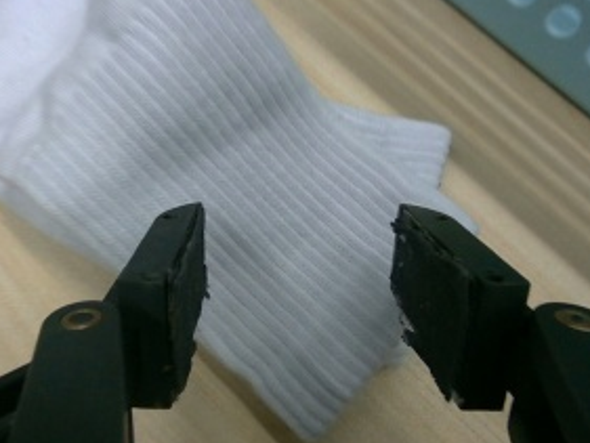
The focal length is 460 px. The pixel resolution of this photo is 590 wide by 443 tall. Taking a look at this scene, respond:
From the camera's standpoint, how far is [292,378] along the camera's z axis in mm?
121

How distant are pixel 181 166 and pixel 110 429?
2.86 inches

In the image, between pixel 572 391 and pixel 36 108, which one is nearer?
pixel 572 391

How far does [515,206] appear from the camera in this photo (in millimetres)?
146

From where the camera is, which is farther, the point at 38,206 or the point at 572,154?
the point at 572,154

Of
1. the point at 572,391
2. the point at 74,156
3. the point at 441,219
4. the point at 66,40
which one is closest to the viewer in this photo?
the point at 572,391

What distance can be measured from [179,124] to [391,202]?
0.059m

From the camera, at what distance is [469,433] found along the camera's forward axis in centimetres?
12.7

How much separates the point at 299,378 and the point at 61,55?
4.65 inches

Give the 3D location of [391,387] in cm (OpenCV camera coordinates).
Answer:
(2.6, 4.5, 12.7)

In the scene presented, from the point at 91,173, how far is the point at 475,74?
0.412 ft

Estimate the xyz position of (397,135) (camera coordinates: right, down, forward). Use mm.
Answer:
(32, -27, 145)

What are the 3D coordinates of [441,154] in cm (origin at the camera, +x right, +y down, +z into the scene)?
(4.5, -2.1, 14.5)

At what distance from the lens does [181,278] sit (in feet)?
0.238

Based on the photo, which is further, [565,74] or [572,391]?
[565,74]

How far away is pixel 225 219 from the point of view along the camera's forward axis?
10.7 cm

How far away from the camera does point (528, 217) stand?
145 millimetres

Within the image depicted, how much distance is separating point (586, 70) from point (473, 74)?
0.103ft

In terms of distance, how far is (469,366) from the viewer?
72 millimetres

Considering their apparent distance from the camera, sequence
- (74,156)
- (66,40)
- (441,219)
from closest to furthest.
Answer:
(441,219)
(74,156)
(66,40)

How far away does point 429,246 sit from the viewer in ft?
0.274

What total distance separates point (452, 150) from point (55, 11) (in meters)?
0.135

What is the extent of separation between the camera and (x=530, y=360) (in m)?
0.067
